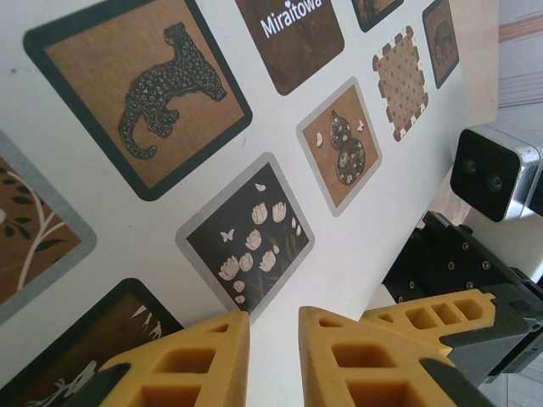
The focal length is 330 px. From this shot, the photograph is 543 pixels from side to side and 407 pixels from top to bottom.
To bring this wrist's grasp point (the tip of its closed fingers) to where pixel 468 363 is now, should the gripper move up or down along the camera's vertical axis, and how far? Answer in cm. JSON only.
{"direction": "down", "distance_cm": 3.1}

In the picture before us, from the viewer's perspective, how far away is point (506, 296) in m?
0.147

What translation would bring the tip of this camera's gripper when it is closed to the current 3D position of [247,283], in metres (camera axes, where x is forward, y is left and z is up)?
(0.002, 0.007, 0.010)

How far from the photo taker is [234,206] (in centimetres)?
9.1

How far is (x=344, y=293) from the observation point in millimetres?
129

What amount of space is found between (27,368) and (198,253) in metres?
0.040

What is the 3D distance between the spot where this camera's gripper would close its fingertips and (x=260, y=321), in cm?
0.8

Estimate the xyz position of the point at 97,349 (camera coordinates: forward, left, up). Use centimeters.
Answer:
(7.0, 3.6, -3.2)

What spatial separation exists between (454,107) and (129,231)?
188 millimetres

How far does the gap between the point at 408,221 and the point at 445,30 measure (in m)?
0.102

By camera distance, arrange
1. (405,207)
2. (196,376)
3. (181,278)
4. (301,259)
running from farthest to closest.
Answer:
(405,207)
(301,259)
(181,278)
(196,376)

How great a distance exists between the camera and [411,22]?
0.481 ft

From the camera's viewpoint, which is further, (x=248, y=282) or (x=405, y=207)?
(x=405, y=207)

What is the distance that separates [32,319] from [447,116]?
19.9 centimetres

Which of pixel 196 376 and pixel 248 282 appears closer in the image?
pixel 196 376

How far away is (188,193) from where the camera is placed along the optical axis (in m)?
0.082

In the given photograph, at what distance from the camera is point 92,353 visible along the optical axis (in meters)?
0.070

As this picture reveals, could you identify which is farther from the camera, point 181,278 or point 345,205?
point 345,205

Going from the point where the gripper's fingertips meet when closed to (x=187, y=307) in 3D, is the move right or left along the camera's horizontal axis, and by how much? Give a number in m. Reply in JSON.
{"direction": "left", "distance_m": 0.021}

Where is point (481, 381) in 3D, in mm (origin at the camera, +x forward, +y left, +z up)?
(142, -93, -78)

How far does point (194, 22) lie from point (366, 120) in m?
0.076

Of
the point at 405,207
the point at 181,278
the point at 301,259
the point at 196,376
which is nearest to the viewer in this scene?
the point at 196,376

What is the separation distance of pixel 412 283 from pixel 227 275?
161mm

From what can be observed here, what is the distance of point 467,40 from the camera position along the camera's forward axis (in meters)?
0.412

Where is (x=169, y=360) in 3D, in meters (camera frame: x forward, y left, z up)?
(0.070, 0.021, -0.034)

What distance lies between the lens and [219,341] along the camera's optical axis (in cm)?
7.2

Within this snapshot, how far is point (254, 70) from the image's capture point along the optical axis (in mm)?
91
